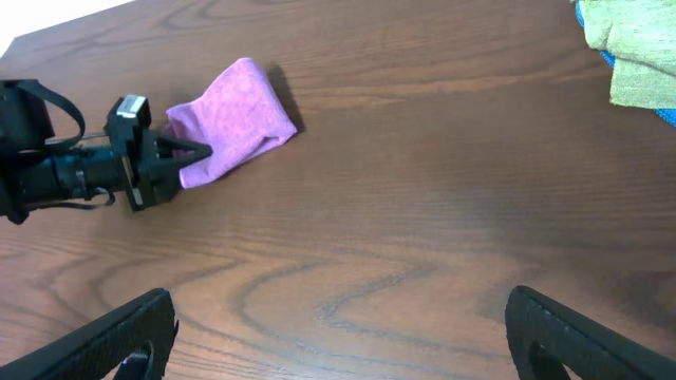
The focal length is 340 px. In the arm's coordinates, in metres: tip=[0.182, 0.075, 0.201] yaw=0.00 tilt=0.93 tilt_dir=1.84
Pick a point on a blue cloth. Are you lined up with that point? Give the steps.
Blue cloth: pixel (668, 112)
Where the gripper would land if it went straight down: (425, 342)
Error right in the image ≈ 0.213 m
Error up in the image ≈ 0.170 m
Image right, in the arm's axes = (cos(yaw), sin(yaw)) = (cos(0.00), sin(0.00)) = (1.000, 0.000)
Image up, in the arm's axes = (-sin(yaw), cos(yaw)) = (0.000, 1.000)
Move = error right · image right + error up · image up = 0.213 · (1.000, 0.000) + 0.170 · (0.000, 1.000) = (0.213, 0.170) m
Goal = tip + move = (0.182, 0.075) + (0.213, 0.170) = (0.395, 0.245) m
Distance to move = √(0.213² + 0.170²) = 0.273 m
Lined up (within 0.02 m)? 0.273 ≥ 0.02, so no
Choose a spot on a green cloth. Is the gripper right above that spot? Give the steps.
Green cloth: pixel (630, 25)
Where the gripper would land if it went straight down: (425, 342)
Error right in the image ≈ 0.197 m
Error up in the image ≈ 0.238 m
Image right, in the arm's axes = (cos(yaw), sin(yaw)) = (cos(0.00), sin(0.00)) = (1.000, 0.000)
Image up, in the arm's axes = (-sin(yaw), cos(yaw)) = (0.000, 1.000)
Move = error right · image right + error up · image up = 0.197 · (1.000, 0.000) + 0.238 · (0.000, 1.000) = (0.197, 0.238) m
Goal = tip + move = (0.182, 0.075) + (0.197, 0.238) = (0.379, 0.313) m
Distance to move = √(0.197² + 0.238²) = 0.309 m
Lined up (within 0.02 m)? 0.309 ≥ 0.02, so no
